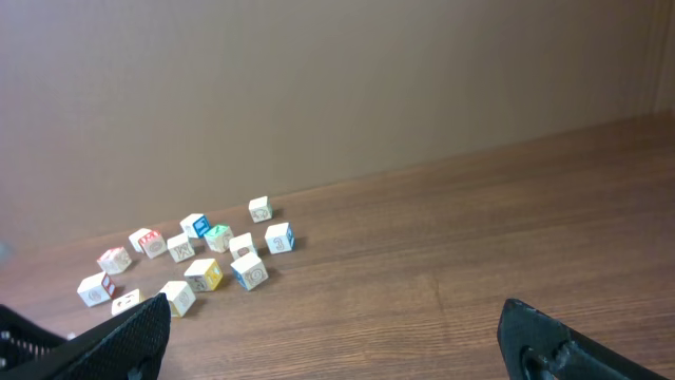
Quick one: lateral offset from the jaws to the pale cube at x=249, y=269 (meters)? 0.102 to the left
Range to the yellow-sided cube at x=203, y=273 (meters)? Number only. 0.416
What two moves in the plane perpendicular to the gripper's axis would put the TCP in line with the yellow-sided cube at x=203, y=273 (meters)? 0.162 to the left; 0.196 down
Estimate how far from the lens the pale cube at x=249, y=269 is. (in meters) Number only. 0.404
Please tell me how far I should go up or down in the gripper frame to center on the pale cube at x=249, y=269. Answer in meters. 0.183 down
